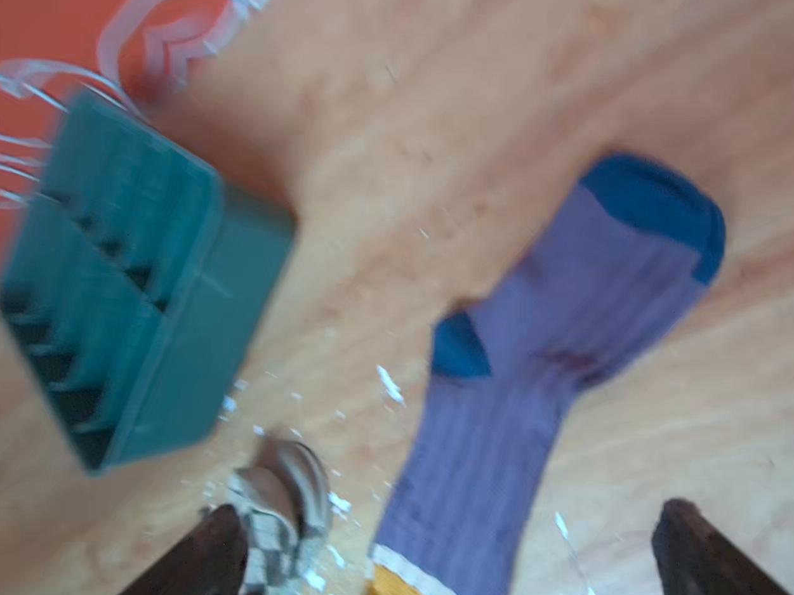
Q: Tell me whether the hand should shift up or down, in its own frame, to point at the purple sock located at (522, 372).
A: Down
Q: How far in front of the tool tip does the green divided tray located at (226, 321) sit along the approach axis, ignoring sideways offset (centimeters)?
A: ~23.3 cm
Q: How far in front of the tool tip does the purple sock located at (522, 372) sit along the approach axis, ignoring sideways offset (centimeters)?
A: ~14.2 cm
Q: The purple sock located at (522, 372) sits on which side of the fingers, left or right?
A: Right
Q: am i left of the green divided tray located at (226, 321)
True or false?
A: False
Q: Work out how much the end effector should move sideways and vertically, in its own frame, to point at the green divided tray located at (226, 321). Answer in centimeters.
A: 18.0 cm left, then 9.5 cm down
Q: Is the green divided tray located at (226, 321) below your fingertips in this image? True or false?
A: False
